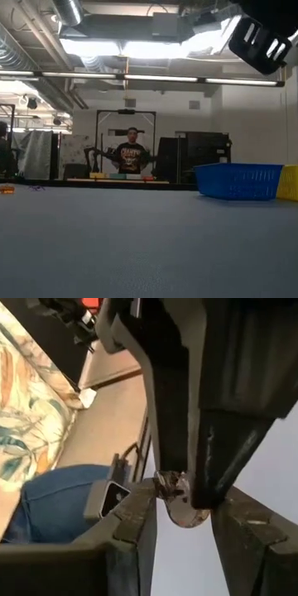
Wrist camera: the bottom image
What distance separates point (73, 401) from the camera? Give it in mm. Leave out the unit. 2080
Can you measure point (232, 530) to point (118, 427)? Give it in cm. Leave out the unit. 171
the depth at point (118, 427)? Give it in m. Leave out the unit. 1.77
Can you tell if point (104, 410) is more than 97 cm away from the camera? yes
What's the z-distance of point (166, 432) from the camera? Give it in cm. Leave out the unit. 11
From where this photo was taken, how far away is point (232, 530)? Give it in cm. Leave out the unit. 8
